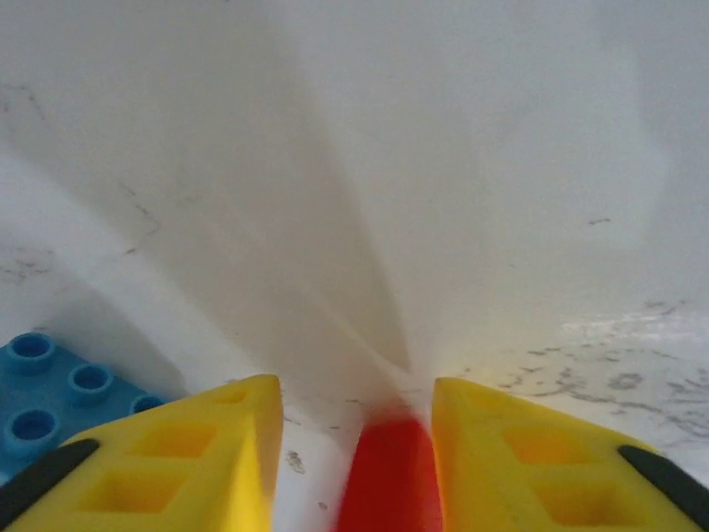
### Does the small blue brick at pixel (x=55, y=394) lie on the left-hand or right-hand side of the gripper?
left

